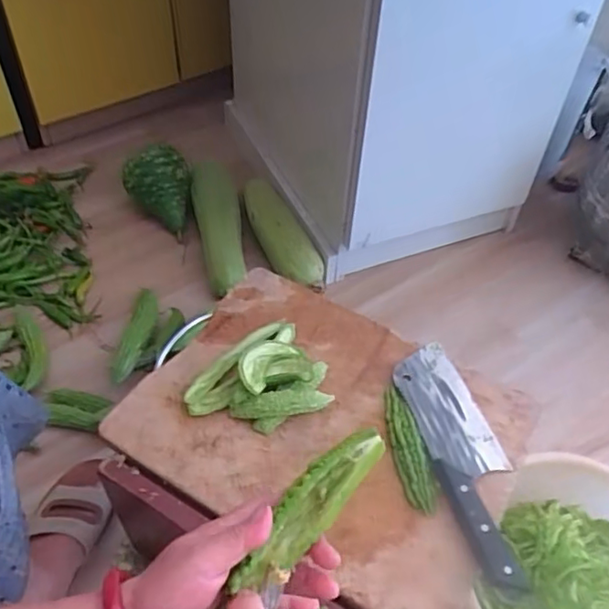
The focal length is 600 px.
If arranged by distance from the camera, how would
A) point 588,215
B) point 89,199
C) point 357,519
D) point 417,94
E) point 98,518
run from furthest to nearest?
point 89,199
point 588,215
point 417,94
point 98,518
point 357,519

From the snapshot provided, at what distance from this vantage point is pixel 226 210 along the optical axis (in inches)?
43.96

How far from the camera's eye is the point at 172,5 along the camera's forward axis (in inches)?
52.35

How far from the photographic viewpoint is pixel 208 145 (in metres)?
1.257

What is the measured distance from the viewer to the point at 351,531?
56.9 cm

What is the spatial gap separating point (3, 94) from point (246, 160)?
50.3 cm

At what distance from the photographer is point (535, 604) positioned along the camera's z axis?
69.8 centimetres

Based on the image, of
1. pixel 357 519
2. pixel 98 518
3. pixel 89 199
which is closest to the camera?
pixel 357 519

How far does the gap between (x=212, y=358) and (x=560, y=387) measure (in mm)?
588

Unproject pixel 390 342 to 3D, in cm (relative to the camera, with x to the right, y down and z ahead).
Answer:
(10.2, 4.5, 70.8)

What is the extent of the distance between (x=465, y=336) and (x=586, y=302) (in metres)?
0.247

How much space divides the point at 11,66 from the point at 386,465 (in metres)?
1.060

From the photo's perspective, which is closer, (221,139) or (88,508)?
(88,508)

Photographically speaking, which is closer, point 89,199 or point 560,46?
point 560,46

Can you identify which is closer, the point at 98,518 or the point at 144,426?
the point at 144,426

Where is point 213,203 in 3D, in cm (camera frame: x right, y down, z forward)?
(-16.8, -18.7, 111.3)

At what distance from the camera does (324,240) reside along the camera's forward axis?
1035 millimetres

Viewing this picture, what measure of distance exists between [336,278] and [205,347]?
1.389ft

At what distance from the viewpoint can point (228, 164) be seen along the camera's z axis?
4.079ft

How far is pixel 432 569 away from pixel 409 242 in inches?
24.52

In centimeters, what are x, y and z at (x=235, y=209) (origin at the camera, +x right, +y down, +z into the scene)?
(-12.8, -17.6, 112.1)

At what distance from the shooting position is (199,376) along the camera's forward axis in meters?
0.659

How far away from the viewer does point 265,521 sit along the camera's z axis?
0.384 metres
